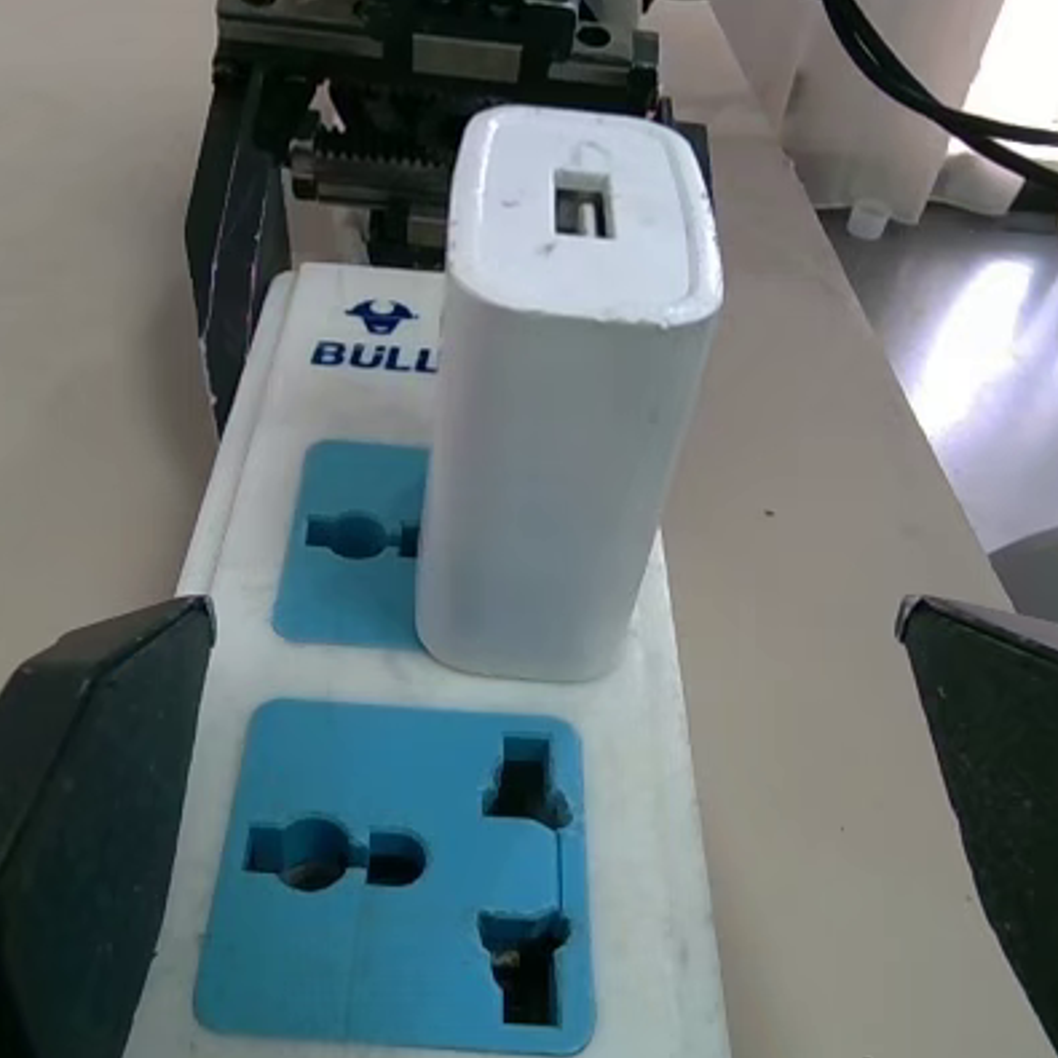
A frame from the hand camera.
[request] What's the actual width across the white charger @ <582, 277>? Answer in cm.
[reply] 2.2 cm
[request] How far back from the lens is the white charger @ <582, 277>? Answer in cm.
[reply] 8.8 cm
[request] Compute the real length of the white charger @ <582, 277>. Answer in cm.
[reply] 5.9 cm
